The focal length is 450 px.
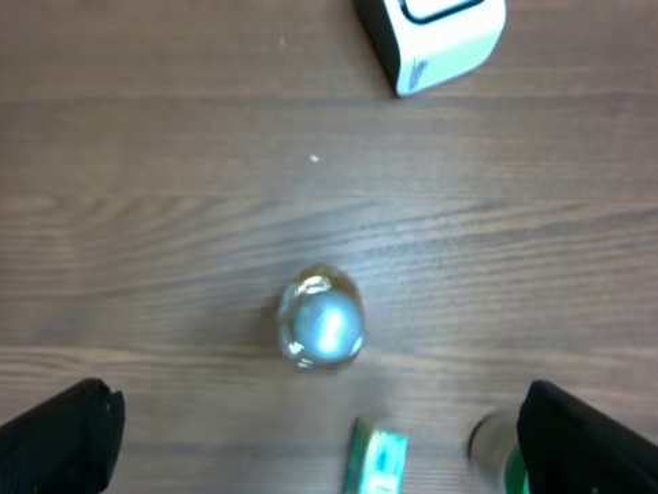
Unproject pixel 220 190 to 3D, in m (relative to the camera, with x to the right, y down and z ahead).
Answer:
(-0.091, -0.047, 0.365)

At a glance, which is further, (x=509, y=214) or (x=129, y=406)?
(x=509, y=214)

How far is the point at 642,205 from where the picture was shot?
38.6cm

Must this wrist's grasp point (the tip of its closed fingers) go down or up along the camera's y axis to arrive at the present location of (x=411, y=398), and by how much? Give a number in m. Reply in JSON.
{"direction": "down", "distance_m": 0.084}

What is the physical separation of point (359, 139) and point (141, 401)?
274 millimetres

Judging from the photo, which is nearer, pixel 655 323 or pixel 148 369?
pixel 148 369

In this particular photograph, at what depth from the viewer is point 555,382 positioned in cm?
35.9

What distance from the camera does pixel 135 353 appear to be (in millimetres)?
340

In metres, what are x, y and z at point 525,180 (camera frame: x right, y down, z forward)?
(0.165, -0.056, 0.383)

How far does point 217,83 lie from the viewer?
0.380 metres

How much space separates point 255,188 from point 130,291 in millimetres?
130

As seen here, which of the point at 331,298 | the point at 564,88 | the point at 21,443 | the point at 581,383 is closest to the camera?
the point at 21,443

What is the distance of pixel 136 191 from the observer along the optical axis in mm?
360

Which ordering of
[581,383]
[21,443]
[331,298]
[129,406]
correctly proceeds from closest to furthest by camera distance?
[21,443]
[331,298]
[129,406]
[581,383]

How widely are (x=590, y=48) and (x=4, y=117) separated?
51.5 cm

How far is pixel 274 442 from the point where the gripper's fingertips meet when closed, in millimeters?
271

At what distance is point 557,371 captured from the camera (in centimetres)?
36.0

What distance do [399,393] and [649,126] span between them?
12.41 inches

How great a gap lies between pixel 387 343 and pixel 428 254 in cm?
7.9

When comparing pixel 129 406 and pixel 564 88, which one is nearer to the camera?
pixel 129 406

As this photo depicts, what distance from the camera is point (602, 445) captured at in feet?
0.233

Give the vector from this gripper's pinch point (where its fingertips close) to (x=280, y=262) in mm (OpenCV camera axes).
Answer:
(-34, -21, 264)

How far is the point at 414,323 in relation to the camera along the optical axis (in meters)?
0.359

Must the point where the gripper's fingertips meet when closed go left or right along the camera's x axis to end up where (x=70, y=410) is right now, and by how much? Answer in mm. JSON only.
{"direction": "left", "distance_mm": 40}

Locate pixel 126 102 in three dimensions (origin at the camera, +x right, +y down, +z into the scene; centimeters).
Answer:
(-17.4, -12.4, 37.2)

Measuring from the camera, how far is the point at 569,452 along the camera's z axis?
79 mm

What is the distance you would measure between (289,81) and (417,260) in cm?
18.7
